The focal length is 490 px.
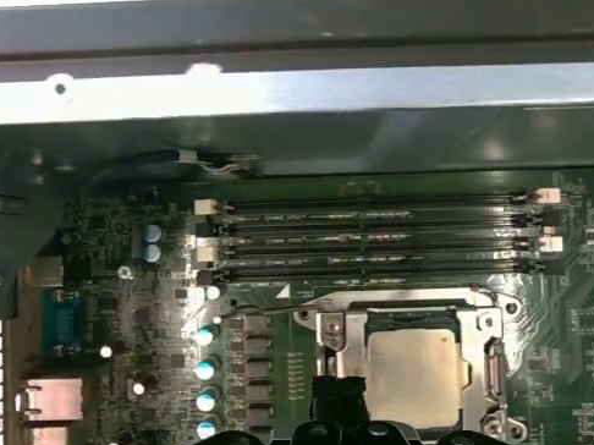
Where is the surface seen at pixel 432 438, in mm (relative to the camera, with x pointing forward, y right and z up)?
(212, 59, -94)

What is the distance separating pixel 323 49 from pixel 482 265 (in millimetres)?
170

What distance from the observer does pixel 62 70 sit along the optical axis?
7.6 cm

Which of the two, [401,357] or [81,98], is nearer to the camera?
[81,98]

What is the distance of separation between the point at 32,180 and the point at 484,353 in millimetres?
192

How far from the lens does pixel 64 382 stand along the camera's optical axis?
196mm

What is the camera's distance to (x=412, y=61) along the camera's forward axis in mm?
74

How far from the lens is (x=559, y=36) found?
0.073 m

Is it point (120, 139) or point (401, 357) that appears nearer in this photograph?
point (120, 139)

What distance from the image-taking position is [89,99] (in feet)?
0.251

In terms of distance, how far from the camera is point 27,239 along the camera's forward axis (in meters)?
0.167

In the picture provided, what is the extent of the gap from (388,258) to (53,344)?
15.4 centimetres

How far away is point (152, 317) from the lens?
22.4 centimetres

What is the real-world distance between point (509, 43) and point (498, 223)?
15.7 cm

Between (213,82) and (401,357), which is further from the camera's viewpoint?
(401,357)

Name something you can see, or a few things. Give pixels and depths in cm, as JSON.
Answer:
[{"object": "capacitors", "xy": [207, 367], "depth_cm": 21.4}]

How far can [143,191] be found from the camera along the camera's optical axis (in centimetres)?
22.6

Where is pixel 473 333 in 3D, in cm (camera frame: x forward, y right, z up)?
(21.2, 7.8, -4.9)
